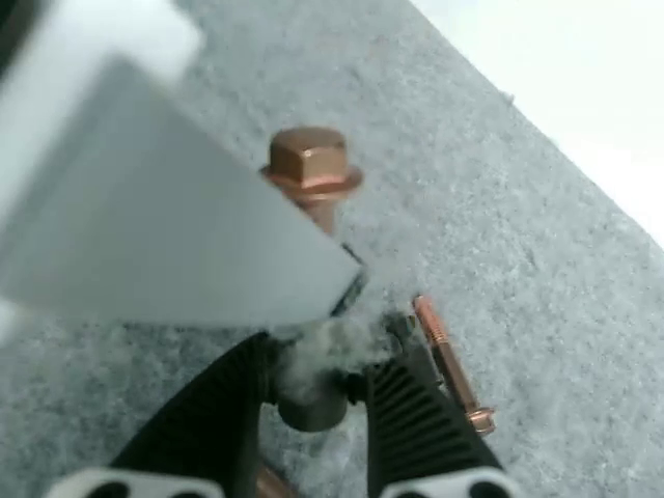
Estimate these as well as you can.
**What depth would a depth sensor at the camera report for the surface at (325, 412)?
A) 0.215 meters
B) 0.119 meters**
B

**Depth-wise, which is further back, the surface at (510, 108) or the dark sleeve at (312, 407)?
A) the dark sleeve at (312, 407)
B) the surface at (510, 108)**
B

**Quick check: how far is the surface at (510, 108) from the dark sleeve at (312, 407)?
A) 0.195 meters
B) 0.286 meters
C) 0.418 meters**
C

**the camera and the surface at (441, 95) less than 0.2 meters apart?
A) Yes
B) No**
B

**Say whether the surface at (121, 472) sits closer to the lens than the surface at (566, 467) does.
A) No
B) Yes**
B

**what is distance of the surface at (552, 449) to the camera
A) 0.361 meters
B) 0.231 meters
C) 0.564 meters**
B

